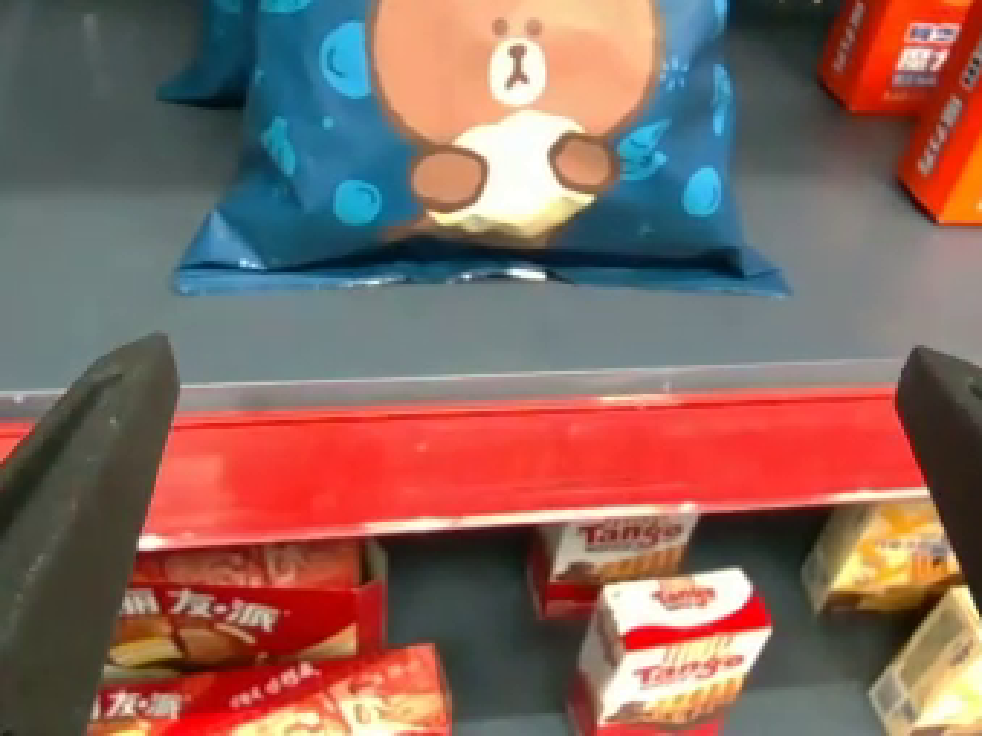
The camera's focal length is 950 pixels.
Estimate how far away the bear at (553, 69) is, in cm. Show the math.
True span ≈ 8.3 cm
Edge pixels: (373, 61), (656, 74)
Apparent span = √((656 - 373)² + (74 - 61)²) = 283 px
Distance = focal length · true span / apparent span = 950 · 8.3 / 283 = 27.9 cm
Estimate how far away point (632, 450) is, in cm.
29.6
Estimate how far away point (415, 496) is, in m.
0.287
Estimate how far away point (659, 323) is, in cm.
31.8
